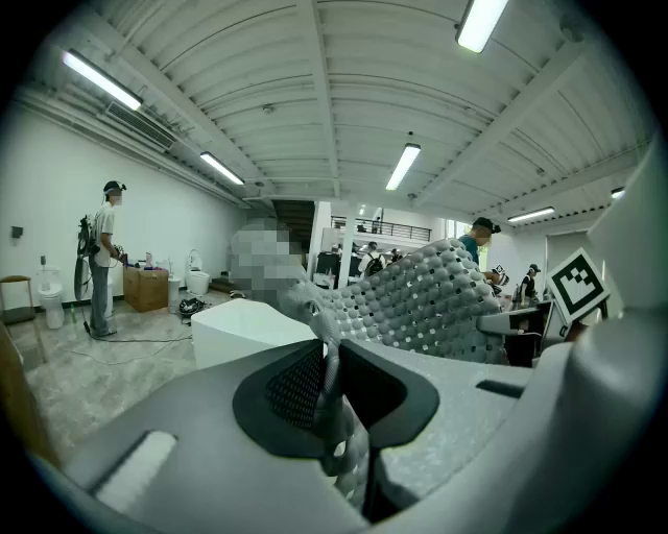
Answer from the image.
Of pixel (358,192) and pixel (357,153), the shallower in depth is pixel (357,153).
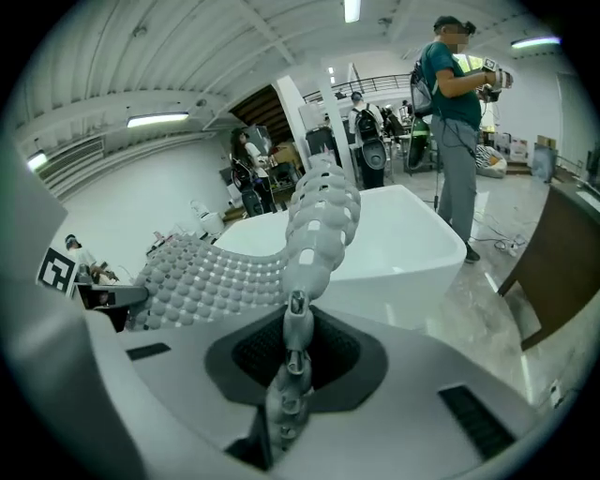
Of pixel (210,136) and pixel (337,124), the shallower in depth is pixel (337,124).
